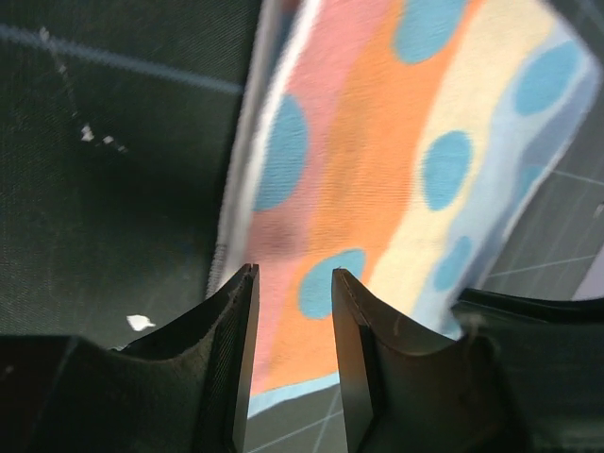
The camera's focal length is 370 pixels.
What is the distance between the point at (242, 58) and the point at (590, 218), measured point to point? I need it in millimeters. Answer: About 536 mm.
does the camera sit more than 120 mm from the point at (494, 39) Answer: Yes.
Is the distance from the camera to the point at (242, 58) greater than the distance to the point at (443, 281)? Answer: No.
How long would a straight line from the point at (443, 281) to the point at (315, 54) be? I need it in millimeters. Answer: About 200 mm.
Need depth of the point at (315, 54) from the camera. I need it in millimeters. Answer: About 138 mm.
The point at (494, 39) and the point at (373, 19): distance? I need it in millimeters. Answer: About 86 mm.
